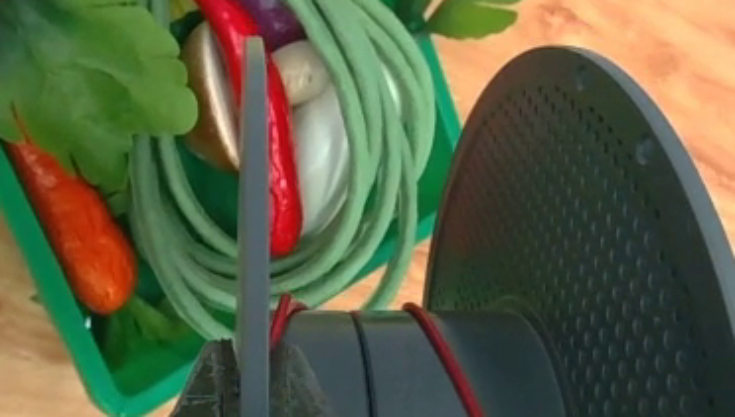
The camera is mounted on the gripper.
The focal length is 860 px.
Say the depth of the spot at pixel 210,190. A rough figure will do.
462 mm

Quick one: depth of the spot at pixel 12,80? A rough figure will do.
343 mm

From where the camera sits, does the spot at pixel 386,392 lie nearer than the spot at pixel 356,2? Write 1 for yes and 0 for no.
1

Report the depth value at the spot at pixel 330,54. A rough figure will do.
395 mm

what is distance between the spot at pixel 550,178 and the spot at pixel 311,404
A rough figure will do.
85 mm

Depth estimate for the spot at pixel 311,404, please. A rough figure will do.
109 mm

